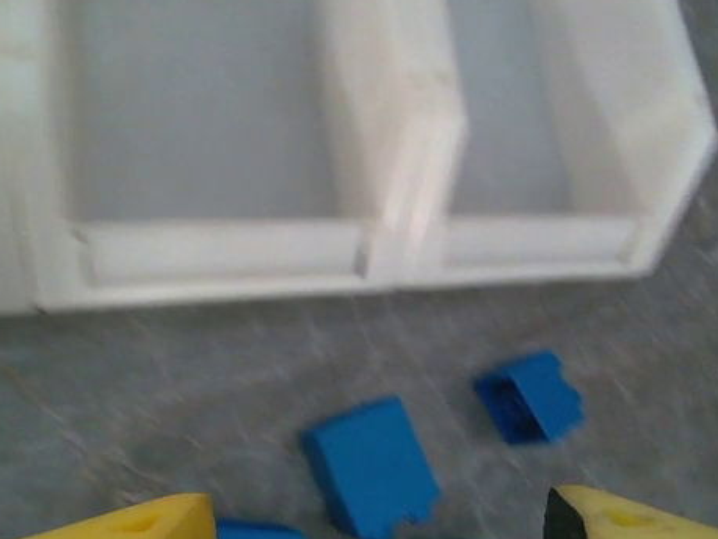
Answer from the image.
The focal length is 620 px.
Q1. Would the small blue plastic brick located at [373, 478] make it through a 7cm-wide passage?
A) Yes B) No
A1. A

